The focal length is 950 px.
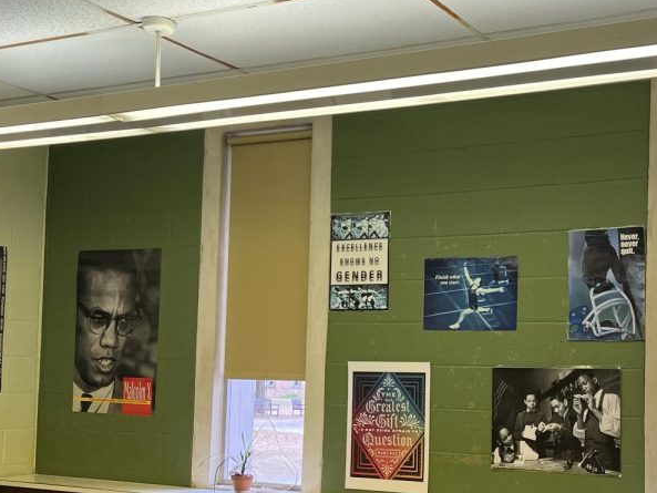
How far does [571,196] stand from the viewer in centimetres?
453

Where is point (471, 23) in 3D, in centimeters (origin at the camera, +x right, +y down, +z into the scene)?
(62, -96, 419)

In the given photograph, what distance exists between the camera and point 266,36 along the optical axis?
4.49m

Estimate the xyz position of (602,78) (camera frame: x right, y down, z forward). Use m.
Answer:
(0.93, -0.57, 3.21)

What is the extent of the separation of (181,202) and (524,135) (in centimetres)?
218

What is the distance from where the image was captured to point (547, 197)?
4.59 meters

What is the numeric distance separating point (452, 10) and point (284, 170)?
5.75 ft

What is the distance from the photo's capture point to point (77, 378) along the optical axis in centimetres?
613

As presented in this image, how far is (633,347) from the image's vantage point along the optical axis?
4251 mm

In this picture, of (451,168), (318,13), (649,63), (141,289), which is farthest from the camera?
(141,289)

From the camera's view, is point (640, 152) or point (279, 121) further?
point (279, 121)

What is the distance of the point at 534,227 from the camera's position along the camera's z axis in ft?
15.1

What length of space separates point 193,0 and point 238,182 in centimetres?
172

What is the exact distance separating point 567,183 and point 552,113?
0.36 meters

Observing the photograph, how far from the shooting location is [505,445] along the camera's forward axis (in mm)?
4541

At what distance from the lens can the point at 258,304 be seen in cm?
551

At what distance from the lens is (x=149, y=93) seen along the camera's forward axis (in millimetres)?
4082

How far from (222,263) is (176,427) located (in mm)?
990

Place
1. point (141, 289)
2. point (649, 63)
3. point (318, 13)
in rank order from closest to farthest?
point (649, 63), point (318, 13), point (141, 289)

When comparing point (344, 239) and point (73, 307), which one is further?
point (73, 307)

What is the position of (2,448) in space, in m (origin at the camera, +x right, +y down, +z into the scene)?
(-1.97, 1.24, 6.08)

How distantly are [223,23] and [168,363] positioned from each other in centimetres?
222
